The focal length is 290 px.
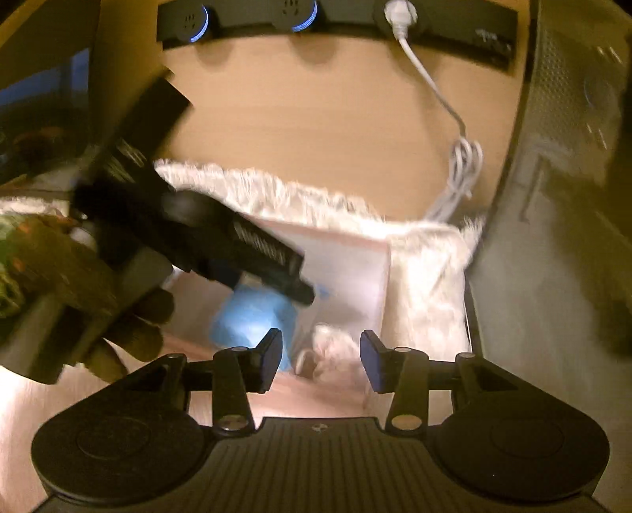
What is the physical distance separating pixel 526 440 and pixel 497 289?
243 millimetres

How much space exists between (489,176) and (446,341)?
231mm

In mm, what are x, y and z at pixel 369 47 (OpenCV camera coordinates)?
(65, -259, 274)

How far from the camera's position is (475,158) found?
11.08 inches

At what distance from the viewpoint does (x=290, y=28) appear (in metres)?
0.26

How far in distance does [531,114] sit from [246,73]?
0.35 metres

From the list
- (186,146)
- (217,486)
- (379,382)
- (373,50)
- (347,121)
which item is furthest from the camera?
(186,146)

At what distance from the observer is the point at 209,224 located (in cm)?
14.0

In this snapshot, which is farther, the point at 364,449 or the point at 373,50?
the point at 373,50

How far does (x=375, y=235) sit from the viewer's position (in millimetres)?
325

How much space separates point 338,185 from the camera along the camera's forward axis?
1.291 ft

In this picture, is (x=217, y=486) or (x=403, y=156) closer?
(x=217, y=486)

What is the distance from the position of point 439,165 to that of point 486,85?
5.08 inches

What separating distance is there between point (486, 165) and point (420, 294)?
19.8cm

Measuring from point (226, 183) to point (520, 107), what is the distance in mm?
383

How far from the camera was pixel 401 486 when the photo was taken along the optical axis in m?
0.04

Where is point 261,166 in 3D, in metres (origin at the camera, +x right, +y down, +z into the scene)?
(-0.076, -0.144, 0.402)

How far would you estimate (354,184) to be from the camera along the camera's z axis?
387 millimetres

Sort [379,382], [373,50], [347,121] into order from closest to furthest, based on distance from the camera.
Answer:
[379,382] < [373,50] < [347,121]

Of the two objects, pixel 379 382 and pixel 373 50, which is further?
pixel 373 50

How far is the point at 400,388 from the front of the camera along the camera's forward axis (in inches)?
2.79

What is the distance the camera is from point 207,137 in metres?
0.39

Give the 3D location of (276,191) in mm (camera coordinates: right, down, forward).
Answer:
(-48, -96, 364)
